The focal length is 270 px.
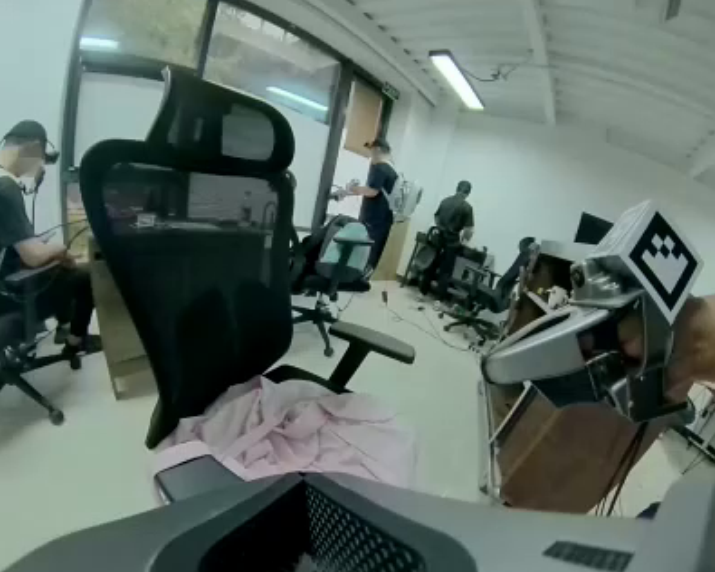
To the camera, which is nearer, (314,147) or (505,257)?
(314,147)

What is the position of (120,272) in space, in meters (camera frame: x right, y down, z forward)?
(-0.347, -0.033, 0.314)

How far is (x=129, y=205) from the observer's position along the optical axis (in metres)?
0.322

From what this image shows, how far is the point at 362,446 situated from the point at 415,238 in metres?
3.912

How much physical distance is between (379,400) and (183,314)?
541 mm

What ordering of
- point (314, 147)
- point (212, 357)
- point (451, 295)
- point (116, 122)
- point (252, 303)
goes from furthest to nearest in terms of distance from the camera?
point (451, 295)
point (314, 147)
point (116, 122)
point (252, 303)
point (212, 357)

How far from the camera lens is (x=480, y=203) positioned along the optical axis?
3758 millimetres

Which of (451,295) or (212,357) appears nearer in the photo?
(212,357)

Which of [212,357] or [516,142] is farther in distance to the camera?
[516,142]

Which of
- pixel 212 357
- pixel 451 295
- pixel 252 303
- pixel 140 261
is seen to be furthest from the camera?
pixel 451 295

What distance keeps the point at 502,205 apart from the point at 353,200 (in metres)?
1.992

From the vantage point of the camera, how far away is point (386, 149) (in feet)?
9.238

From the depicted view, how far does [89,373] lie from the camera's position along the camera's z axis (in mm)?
910

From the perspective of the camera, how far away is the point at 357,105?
314.3 centimetres

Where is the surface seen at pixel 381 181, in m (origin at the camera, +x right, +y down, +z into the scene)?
(0.243, -1.014, 2.661)

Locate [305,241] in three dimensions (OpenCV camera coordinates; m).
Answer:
(-0.344, -0.303, 1.808)

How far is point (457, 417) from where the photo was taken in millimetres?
1530

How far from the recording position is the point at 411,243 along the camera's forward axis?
4261mm

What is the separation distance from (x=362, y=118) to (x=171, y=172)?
349.1cm

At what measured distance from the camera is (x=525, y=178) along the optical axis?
338.1 cm

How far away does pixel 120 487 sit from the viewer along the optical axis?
542 mm

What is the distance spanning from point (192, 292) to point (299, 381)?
0.398m

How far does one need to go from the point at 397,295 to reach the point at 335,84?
2.645 metres
